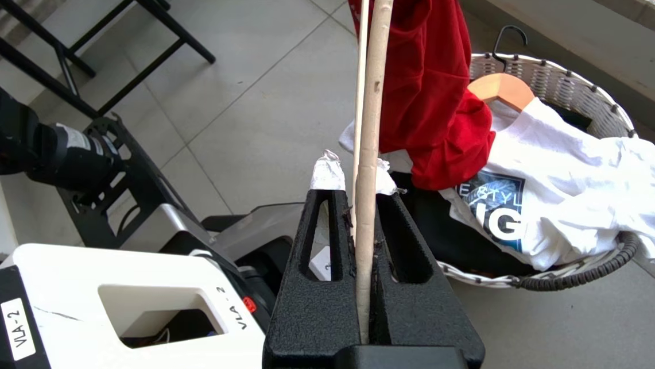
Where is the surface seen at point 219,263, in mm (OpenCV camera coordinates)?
(-136, 99, 466)

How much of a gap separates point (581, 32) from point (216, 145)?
37.02 inches

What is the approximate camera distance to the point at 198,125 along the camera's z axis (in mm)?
1167

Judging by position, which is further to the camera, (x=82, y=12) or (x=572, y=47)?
(x=82, y=12)

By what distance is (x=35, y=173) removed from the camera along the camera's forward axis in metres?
0.474

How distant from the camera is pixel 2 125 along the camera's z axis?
401 mm

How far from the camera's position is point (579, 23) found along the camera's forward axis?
729mm

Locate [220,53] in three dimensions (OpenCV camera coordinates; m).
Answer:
(-0.359, -0.438, 1.227)

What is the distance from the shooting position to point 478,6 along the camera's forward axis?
941 millimetres

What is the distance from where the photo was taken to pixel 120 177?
556 millimetres

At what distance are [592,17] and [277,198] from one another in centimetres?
77.8

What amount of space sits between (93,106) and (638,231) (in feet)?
5.148

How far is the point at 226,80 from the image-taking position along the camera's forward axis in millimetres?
1184

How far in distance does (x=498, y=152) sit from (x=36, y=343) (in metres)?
0.530

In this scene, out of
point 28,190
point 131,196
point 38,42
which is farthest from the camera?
point 28,190

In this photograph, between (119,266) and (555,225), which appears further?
(555,225)

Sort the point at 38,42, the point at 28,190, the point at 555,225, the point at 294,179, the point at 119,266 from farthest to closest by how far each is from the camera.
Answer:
the point at 28,190
the point at 38,42
the point at 294,179
the point at 555,225
the point at 119,266

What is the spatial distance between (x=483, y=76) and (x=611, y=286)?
1.596 ft

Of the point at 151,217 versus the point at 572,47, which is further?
the point at 572,47

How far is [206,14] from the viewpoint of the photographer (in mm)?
1306

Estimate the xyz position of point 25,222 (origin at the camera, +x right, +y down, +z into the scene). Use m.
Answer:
(-1.129, 0.143, 1.353)

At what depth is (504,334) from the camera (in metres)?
0.753

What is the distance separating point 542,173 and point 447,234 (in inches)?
5.77
